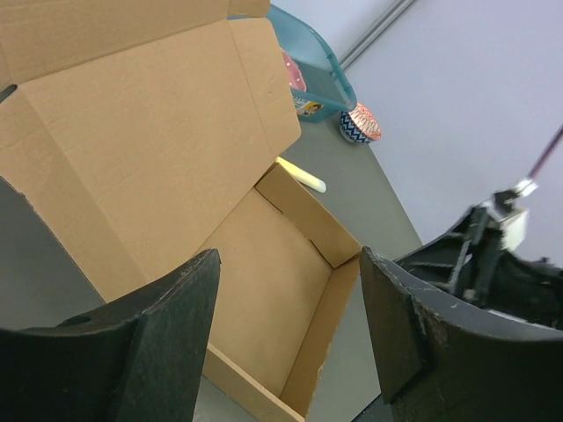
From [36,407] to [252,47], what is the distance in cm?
43.0

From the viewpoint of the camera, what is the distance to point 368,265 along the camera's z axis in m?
0.134

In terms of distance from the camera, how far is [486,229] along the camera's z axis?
1.111 feet

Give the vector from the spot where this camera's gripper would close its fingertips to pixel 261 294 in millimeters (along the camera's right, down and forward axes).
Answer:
(-32, 87, 288)

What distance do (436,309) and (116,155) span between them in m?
0.260

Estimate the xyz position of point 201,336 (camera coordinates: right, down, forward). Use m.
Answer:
(-0.030, 0.044, 0.121)

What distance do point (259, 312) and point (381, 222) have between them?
1.331 ft

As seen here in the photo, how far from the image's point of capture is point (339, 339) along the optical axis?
49.1 centimetres

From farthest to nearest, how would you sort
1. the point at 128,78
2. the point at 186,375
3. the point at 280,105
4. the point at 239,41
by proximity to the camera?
the point at 280,105
the point at 239,41
the point at 128,78
the point at 186,375

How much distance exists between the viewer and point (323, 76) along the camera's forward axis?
31.97 inches

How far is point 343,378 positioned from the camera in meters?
0.463

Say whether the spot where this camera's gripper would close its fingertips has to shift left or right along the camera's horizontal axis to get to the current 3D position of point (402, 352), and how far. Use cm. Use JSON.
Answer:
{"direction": "right", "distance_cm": 3.1}

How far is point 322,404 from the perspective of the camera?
1.381ft

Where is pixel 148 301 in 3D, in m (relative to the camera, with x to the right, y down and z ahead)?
(-0.036, 0.023, 0.088)

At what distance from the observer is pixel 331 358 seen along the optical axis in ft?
1.527

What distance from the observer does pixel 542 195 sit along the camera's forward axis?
0.692 metres

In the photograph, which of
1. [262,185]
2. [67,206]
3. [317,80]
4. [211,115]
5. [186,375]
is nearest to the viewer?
[186,375]

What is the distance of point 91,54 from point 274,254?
319 millimetres

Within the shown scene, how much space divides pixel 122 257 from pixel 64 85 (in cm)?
12.8

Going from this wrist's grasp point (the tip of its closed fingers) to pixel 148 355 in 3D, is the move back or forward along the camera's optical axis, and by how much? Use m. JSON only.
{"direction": "back", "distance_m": 0.072}

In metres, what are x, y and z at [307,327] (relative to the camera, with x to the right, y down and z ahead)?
(0.029, 0.155, 0.459)

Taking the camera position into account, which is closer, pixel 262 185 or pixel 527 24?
pixel 262 185

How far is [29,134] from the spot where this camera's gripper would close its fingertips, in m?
0.184

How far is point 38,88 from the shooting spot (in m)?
0.224

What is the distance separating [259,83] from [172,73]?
0.136 metres

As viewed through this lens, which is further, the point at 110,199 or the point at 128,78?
the point at 128,78
